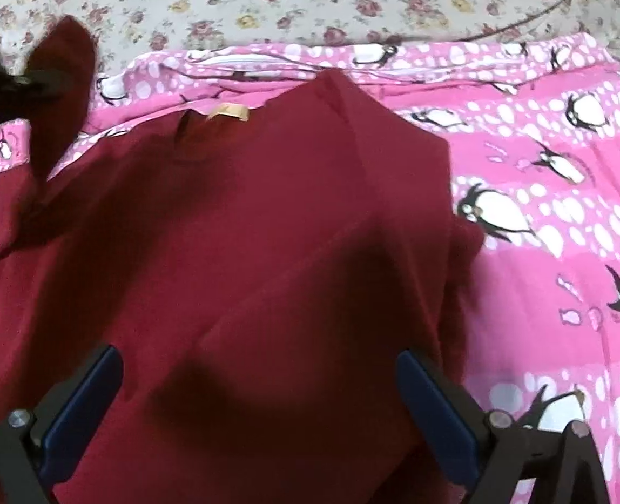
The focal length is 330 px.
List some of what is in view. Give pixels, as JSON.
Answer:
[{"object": "dark red shirt", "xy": [218, 235]}, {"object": "pink penguin sheet", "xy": [569, 219]}]

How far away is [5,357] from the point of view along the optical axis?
14.2 cm

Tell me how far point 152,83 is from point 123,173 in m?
0.155

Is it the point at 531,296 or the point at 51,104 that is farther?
the point at 531,296

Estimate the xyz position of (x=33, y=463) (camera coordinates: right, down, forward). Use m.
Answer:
(-0.057, 0.047, 0.041)

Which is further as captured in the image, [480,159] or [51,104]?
[480,159]

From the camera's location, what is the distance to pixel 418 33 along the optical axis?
29.0 centimetres

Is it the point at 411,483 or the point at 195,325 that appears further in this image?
the point at 195,325

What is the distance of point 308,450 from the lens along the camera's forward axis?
0.108 metres

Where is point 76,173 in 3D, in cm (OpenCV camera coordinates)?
(-23.3, -8.2, 26.8)

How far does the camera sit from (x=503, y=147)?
237mm

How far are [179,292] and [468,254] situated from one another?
0.152m

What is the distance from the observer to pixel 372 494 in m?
0.097

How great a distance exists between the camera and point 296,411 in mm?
114

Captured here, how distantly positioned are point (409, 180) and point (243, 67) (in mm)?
242

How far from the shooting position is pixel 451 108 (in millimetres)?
292

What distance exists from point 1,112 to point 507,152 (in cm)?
34.2

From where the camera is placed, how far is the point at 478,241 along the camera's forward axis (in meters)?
0.155
